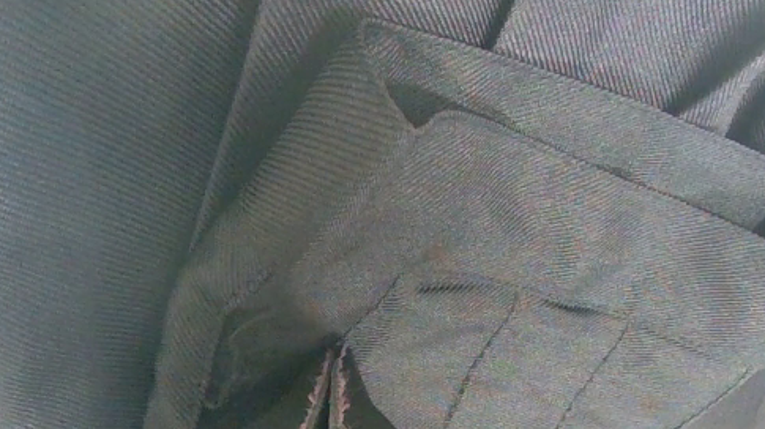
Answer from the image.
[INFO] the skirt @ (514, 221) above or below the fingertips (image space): above
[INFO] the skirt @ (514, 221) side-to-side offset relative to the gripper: 0.041 metres right
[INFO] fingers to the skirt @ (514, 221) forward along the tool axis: 0.017 metres
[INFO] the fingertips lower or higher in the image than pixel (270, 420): higher
